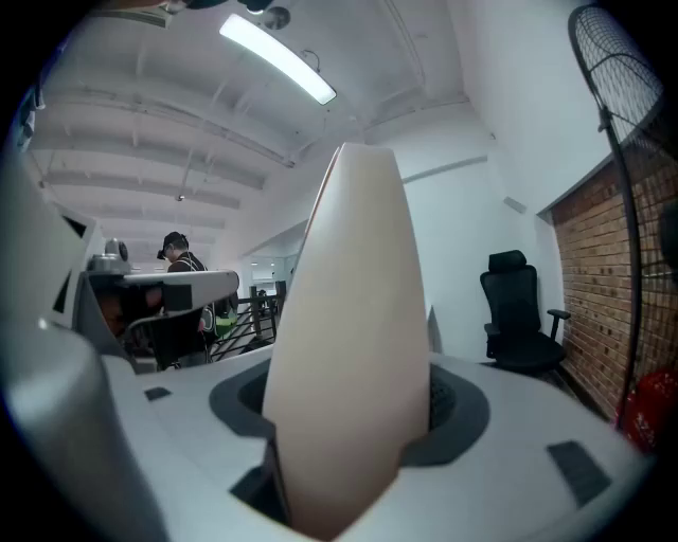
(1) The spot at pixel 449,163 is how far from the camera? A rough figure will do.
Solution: roughly 1.3 metres
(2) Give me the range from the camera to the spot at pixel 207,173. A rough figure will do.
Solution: roughly 2.4 metres
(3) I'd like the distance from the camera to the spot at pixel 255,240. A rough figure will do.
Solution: roughly 3.6 metres
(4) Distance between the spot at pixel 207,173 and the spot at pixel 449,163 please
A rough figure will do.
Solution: roughly 4.2 metres
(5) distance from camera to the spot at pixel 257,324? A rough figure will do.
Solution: roughly 3.9 metres
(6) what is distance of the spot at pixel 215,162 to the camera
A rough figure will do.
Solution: roughly 2.5 metres
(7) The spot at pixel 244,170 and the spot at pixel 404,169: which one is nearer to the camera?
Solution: the spot at pixel 404,169
